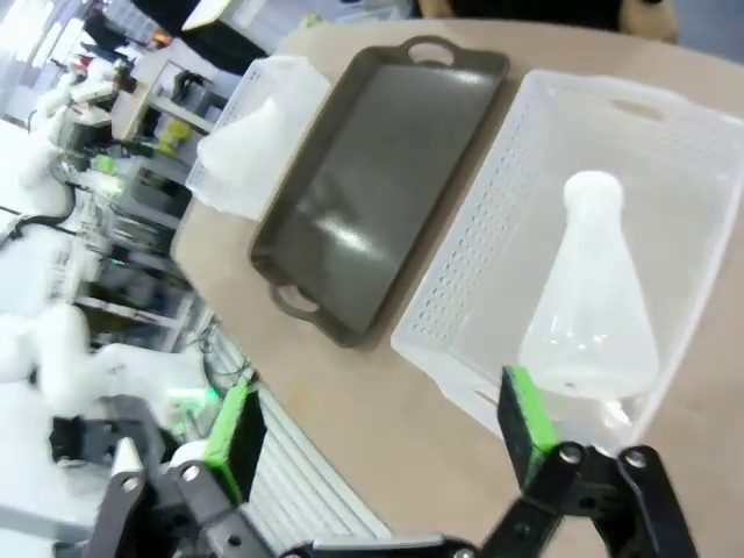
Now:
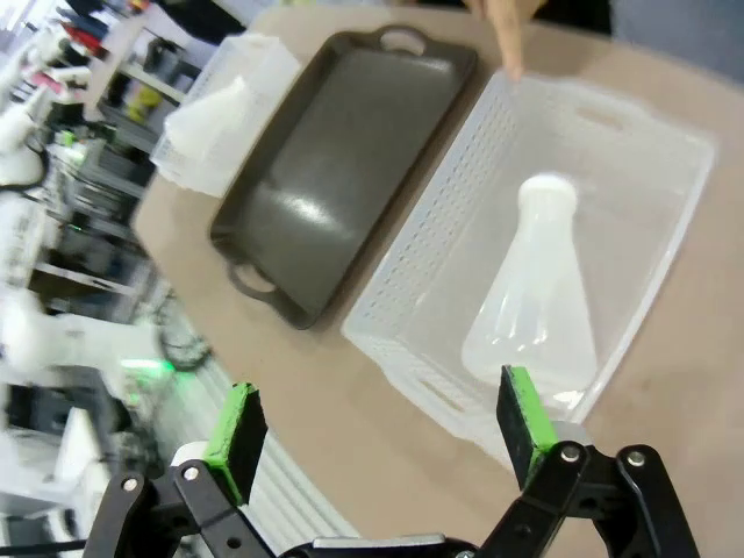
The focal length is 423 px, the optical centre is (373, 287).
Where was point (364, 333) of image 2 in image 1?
[414, 345]
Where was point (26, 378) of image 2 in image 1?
[70, 409]
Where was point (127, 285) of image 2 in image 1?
[171, 317]
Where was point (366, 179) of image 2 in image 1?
[407, 191]
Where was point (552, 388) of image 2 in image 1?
[614, 390]
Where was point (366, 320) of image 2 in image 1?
[416, 332]
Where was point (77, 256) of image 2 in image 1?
[118, 289]
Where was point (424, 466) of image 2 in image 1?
[482, 481]
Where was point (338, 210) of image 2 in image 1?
[380, 225]
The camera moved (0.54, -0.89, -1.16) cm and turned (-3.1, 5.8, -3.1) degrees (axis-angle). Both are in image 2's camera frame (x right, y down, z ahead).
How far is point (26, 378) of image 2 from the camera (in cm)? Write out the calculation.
Same point in image 1: (70, 409)
Lens distortion: too large to triangulate
Depth by eye ~ 263.6 cm
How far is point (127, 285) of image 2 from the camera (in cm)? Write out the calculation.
Same point in image 1: (171, 317)
Lens distortion: too large to triangulate
Depth by eye ~ 248.0 cm
